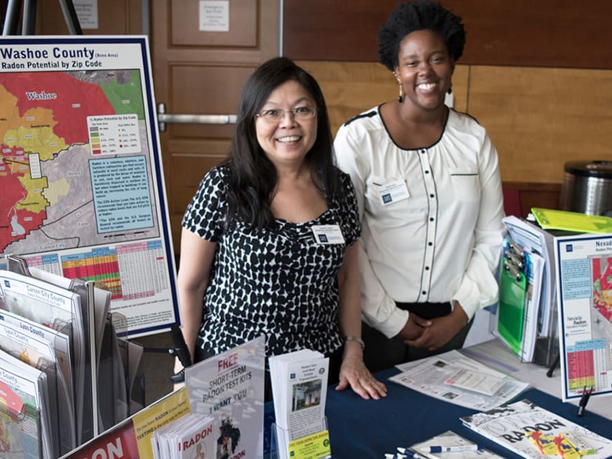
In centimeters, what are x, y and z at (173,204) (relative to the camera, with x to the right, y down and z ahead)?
(-87, -17, 460)

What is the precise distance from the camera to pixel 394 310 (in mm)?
2068

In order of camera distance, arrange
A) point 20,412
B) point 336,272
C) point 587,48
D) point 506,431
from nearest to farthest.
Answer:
point 20,412 < point 506,431 < point 336,272 < point 587,48

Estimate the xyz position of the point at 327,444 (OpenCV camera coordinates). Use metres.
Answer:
(0.04, 0.42, 1.36)

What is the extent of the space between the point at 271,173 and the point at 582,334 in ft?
2.88

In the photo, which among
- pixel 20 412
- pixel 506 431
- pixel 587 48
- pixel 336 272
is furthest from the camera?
pixel 587 48

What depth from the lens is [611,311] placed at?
5.66 feet

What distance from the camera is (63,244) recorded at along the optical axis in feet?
5.69

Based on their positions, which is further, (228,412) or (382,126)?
(382,126)

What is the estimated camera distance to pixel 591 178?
3.93m

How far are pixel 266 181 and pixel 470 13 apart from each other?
8.75ft

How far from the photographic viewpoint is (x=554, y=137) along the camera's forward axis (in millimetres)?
4191

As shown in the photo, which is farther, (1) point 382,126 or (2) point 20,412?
(1) point 382,126

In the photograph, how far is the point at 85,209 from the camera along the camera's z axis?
176 cm

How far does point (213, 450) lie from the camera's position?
1143mm

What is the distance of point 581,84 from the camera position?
413cm

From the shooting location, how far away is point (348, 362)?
185 cm

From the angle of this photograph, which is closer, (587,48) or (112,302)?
(112,302)

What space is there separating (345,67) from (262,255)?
102 inches

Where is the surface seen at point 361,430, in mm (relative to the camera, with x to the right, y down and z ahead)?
(125, 453, 1573)

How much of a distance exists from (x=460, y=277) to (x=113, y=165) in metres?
1.08

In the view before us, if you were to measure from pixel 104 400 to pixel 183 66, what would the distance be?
3.48 m

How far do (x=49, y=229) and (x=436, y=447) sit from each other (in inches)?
41.0
